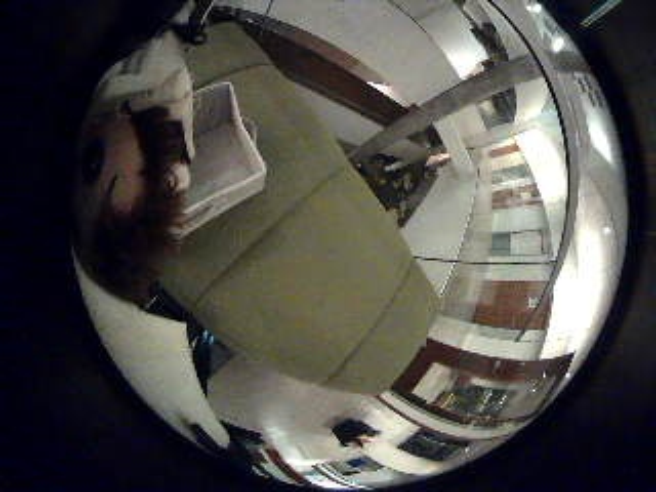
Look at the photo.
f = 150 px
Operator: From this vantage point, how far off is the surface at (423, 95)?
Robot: 3.36 m
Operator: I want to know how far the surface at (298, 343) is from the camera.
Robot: 0.38 m
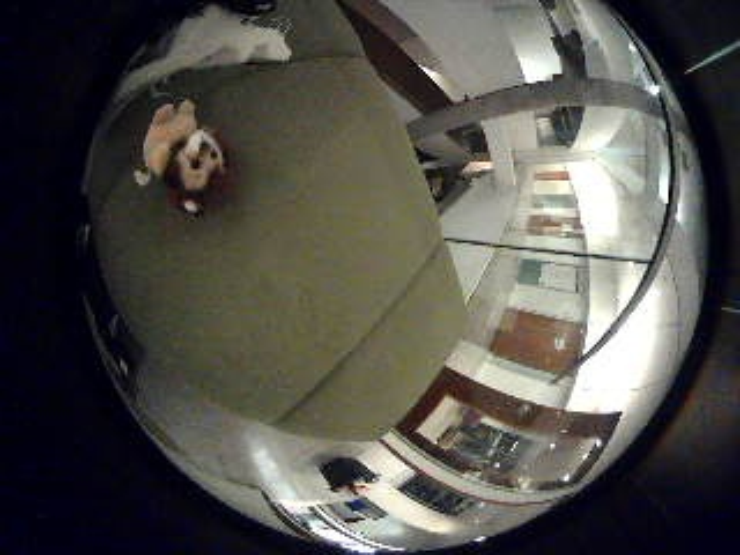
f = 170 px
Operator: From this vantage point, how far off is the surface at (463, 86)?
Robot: 3.16 m
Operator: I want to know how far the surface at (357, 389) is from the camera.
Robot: 0.35 m
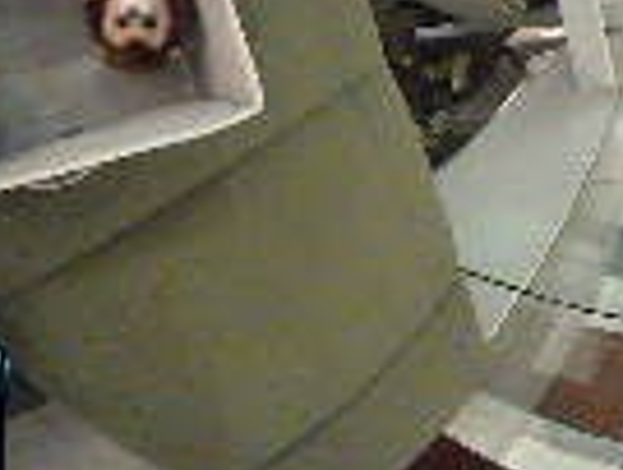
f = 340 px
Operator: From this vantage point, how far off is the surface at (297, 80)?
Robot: 0.47 m
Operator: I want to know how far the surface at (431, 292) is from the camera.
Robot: 0.82 m
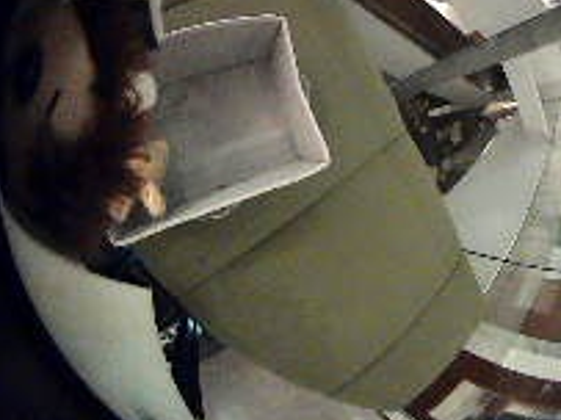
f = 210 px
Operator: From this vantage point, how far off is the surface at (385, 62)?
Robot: 3.87 m
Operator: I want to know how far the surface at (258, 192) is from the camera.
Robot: 0.29 m
